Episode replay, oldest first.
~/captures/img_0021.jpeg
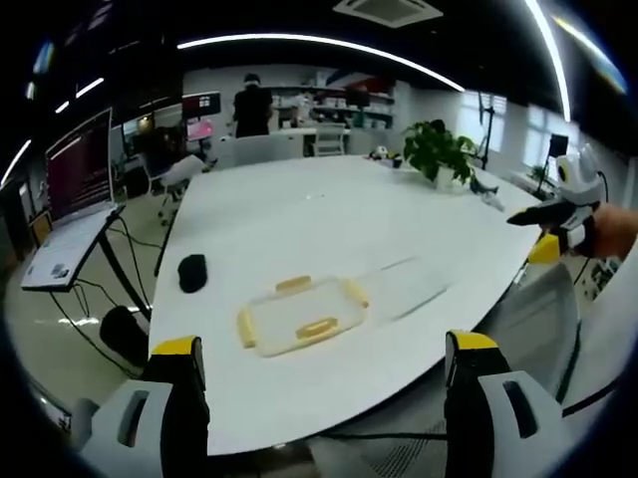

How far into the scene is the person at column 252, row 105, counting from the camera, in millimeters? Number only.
1999

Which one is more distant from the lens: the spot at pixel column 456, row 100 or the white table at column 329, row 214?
spot at pixel column 456, row 100

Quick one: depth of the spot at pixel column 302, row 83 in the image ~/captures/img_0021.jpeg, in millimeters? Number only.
4053

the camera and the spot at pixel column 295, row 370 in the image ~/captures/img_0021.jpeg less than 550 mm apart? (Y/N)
Y

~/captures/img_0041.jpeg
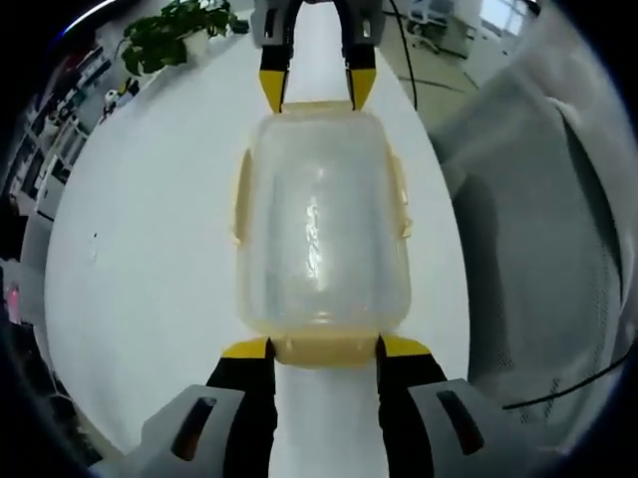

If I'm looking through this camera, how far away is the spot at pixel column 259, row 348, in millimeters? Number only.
91

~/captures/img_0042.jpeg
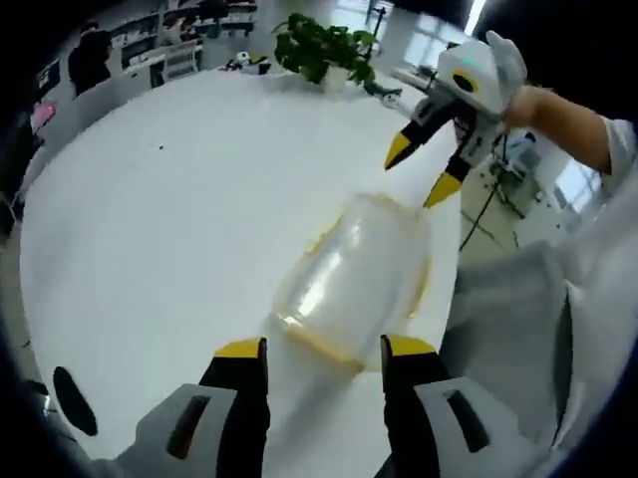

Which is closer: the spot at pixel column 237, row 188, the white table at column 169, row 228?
white table at column 169, row 228

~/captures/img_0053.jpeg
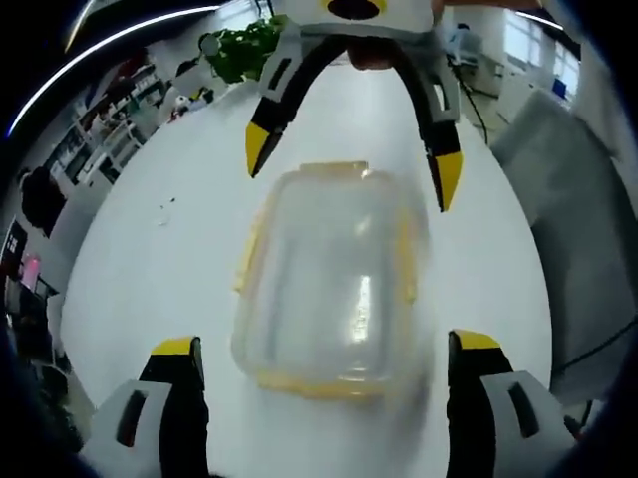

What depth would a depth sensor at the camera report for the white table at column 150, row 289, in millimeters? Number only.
229

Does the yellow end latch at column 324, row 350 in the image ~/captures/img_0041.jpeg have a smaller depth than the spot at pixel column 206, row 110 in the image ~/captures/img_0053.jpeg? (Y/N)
Y

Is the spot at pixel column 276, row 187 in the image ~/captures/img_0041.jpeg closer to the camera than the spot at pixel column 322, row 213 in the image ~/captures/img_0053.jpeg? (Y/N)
Y

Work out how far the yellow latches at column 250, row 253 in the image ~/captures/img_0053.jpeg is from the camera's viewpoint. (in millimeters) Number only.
233

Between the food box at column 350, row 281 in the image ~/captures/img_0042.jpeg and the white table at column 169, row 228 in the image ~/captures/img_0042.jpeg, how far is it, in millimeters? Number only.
246

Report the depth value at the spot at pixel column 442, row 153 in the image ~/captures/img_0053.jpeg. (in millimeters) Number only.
119

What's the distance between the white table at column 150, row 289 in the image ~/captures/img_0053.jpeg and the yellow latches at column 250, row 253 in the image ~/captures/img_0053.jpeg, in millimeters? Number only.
185

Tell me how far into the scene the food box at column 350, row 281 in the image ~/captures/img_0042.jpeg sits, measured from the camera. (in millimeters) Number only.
251

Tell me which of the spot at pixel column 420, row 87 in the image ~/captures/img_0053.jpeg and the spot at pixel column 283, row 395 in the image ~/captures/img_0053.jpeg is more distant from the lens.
spot at pixel column 283, row 395 in the image ~/captures/img_0053.jpeg

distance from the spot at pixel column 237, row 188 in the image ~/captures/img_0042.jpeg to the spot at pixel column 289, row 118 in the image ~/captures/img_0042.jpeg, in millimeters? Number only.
272

